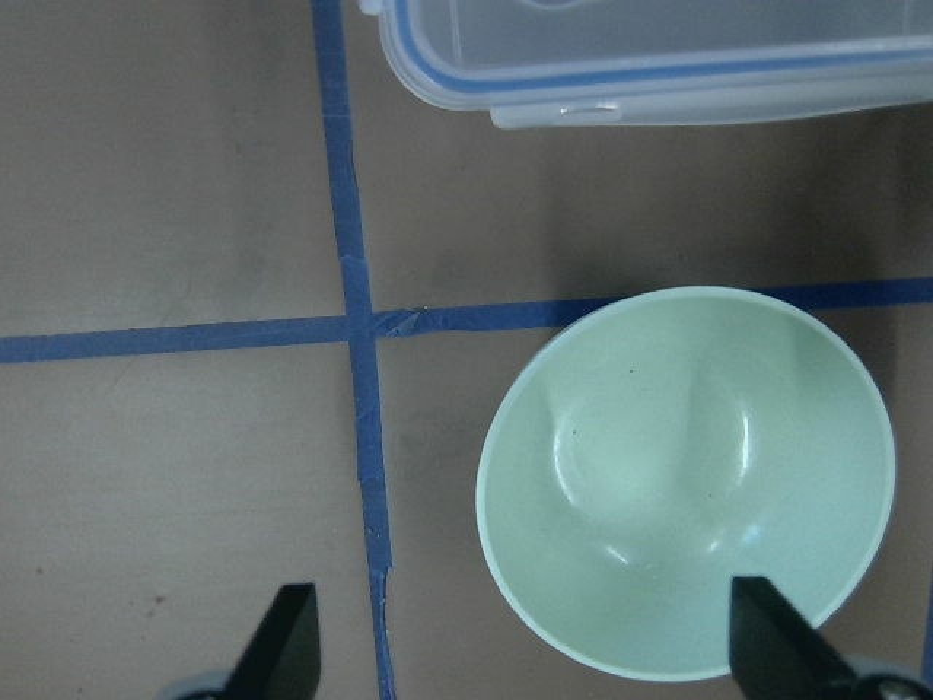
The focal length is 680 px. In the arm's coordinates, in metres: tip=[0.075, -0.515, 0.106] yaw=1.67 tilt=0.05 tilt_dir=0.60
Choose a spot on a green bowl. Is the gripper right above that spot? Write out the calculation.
Green bowl: pixel (694, 438)
Where the gripper would land: (501, 494)
Gap right in the image ≈ 0.077 m
Gap up in the image ≈ 0.007 m
Image right, in the arm's axes = (cos(yaw), sin(yaw)) = (cos(1.67), sin(1.67)) = (-0.099, 0.995)
Image up, in the arm's axes = (-sin(yaw), cos(yaw)) = (-0.995, -0.099)
Move = gap right · image right + gap up · image up = 0.077 · (-0.099, 0.995) + 0.007 · (-0.995, -0.099) = (-0.015, 0.076) m
Goal = tip + move = (0.075, -0.515) + (-0.015, 0.076) = (0.060, -0.439) m
Distance to move = √((-0.015)² + 0.076²) = 0.077 m
Lined up (within 0.02 m)? 0.077 ≥ 0.02, so no
